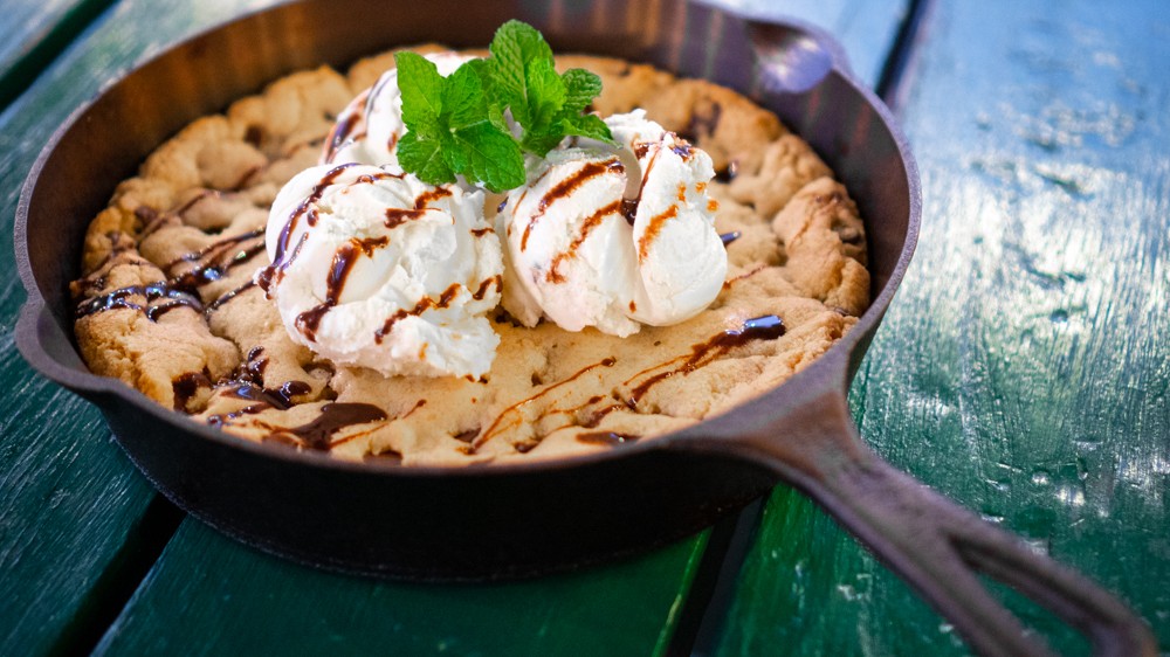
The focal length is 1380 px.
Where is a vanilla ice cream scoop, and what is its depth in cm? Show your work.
Pixel: (384, 271)
Edges: (272, 213), (499, 339)
Span in pixels = sqrt((499 - 272)^2 + (339 - 213)^2) = 260 px
True span ≈ 6.2 cm
Distance from the camera = focal length * true span / span in pixels = 1380 * 6.2 / 260 = 32.9 cm
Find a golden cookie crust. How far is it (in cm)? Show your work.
Pixel: (541, 373)
Edges: (78, 297), (868, 279)
Span in pixels = sqrt((868 - 78)^2 + (297 - 279)^2) = 790 px
True span ≈ 20.2 cm
Distance from the camera = focal length * true span / span in pixels = 1380 * 20.2 / 790 = 35.3 cm
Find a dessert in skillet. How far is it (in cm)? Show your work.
Pixel: (470, 257)
Edges: (73, 286), (862, 240)
Span in pixels = sqrt((862 - 73)^2 + (286 - 240)^2) = 790 px
True span ≈ 19.6 cm
Distance from the camera = focal length * true span / span in pixels = 1380 * 19.6 / 790 = 34.2 cm
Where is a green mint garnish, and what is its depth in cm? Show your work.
Pixel: (486, 105)
Edges: (399, 143), (600, 84)
Span in pixels = sqrt((600 - 399)^2 + (143 - 84)^2) = 209 px
True span ≈ 5.3 cm
Distance from the camera = focal length * true span / span in pixels = 1380 * 5.3 / 209 = 35.0 cm
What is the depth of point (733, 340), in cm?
34.5
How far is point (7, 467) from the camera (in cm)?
34.0
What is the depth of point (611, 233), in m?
0.332
